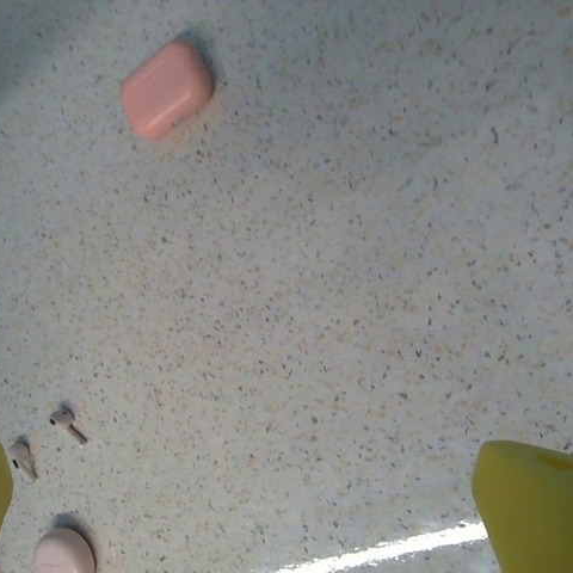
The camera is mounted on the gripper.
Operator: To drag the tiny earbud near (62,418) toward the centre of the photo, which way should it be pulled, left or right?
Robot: right
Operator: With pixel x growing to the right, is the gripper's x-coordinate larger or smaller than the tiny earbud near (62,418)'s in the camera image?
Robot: larger
